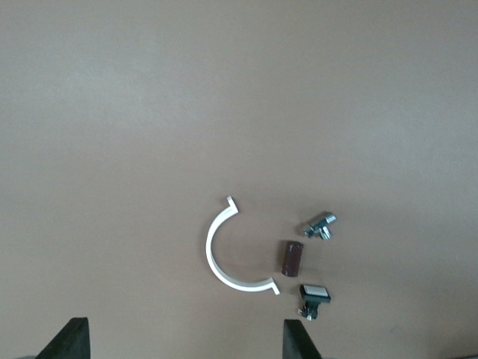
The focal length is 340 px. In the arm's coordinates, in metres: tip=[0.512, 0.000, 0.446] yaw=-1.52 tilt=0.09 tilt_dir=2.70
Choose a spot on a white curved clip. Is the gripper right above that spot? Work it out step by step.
White curved clip: at (230, 212)
Spot straight below the gripper: (212, 203)
Error right in the picture ≈ 0.032 m
Error up in the picture ≈ -0.013 m
Picture right, in the arm's axes = (cos(yaw), sin(yaw)) = (cos(-1.52), sin(-1.52)) = (0.051, -0.999)
Picture up, in the arm's axes = (-sin(yaw), cos(yaw)) = (0.999, 0.051)
Move = error right × picture right + error up × picture up = 0.032 × (0.051, -0.999) + (-0.013) × (0.999, 0.051) = (-0.011, -0.033) m
Target = tip + move = (0.512, 0.000) + (-0.011, -0.033) = (0.501, -0.033) m
Distance to move = √((-0.011)² + (-0.033)²) = 0.035 m
Lined up (within 0.02 m)? 0.035 ≥ 0.02, so no
